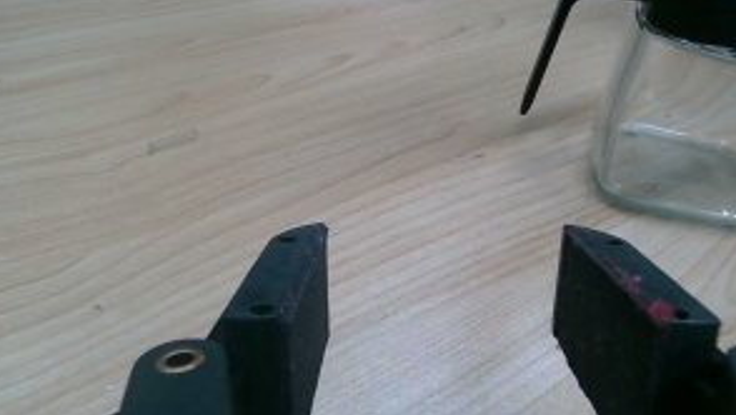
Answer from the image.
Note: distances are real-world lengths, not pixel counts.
need distance the spot at [469, 318] to the spot at [28, 281]
Use a full sentence. The segment joining the spot at [469, 318] and the spot at [28, 281] has a length of 139 millimeters.
Tell me the distance between the spot at [401, 116] and the spot at [647, 411]. Use a full sentence. In the real scene, the spot at [401, 116] and the spot at [647, 411] are separated by 203 millimeters, point to point.
Verify: the spot at [401, 116] has smaller depth from the camera than the spot at [379, 183]. True or false? false
distance from the spot at [664, 138] to the spot at [354, 126]? Use a full sentence. From the spot at [664, 138] to the spot at [354, 126] it is 128 millimeters.
distance from camera to the spot at [354, 126]? Use a full sentence. In camera coordinates, the spot at [354, 126] has a depth of 250 millimeters.
The spot at [647, 411] or the spot at [664, 138]: which one is nearer the camera? Use a full sentence. Between the spot at [647, 411] and the spot at [664, 138], the one closer to the camera is the spot at [647, 411].
